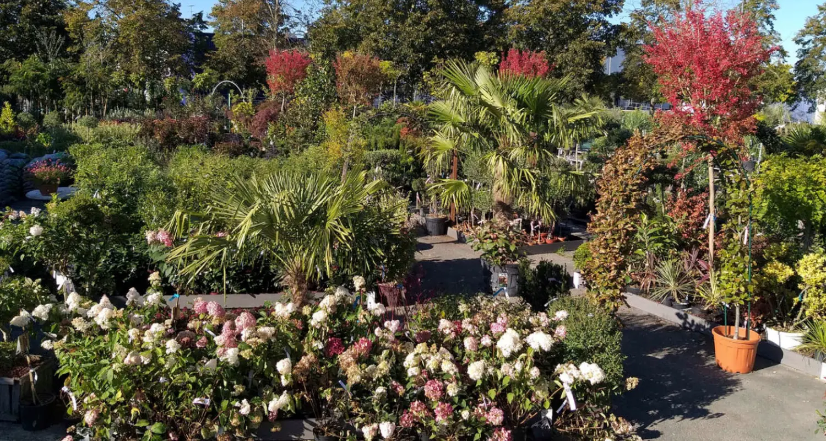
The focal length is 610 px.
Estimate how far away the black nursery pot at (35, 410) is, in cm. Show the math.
Edge pixels: (40, 394), (40, 430)
Real span ≈ 24.5 cm
Apparent span = 430 - 394 = 36 px
Depth = focal length · real span / apparent span = 610 · 24.5 / 36 = 415.1 cm
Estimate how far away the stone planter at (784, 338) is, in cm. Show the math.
Edge pixels: (765, 335), (802, 341)
Real span ≈ 36.5 cm
Apparent span = √((802 - 765)² + (341 - 335)²) = 37 px
Depth = focal length · real span / apparent span = 610 · 36.5 / 37 = 601.8 cm
